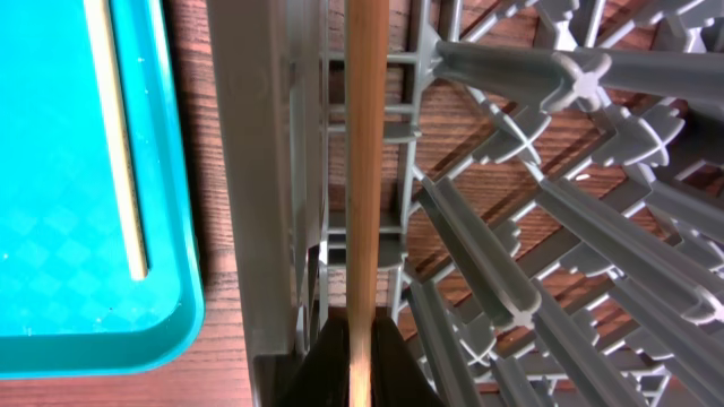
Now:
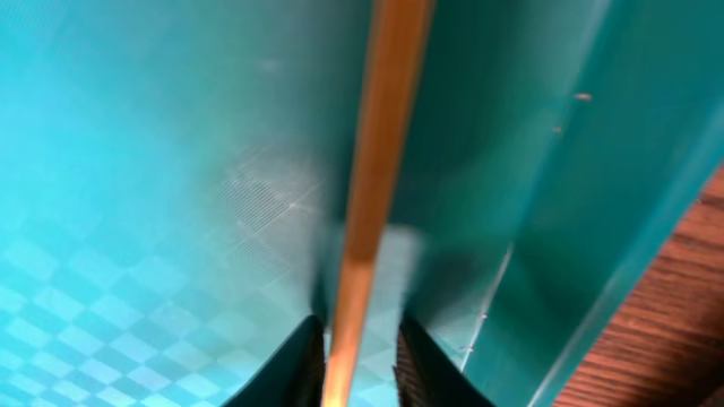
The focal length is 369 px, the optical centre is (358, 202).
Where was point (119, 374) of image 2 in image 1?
out of view
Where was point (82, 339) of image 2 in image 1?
out of view
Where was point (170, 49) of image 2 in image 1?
out of view
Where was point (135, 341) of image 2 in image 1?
out of view
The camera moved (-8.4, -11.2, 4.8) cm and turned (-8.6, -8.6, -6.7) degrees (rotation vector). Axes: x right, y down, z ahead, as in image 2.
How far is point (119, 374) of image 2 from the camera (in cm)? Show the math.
In image 1: out of view, so can't triangulate
Estimated depth ≈ 12.6 cm
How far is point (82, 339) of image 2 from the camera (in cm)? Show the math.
In image 1: out of view, so can't triangulate
Estimated depth ≈ 11.7 cm
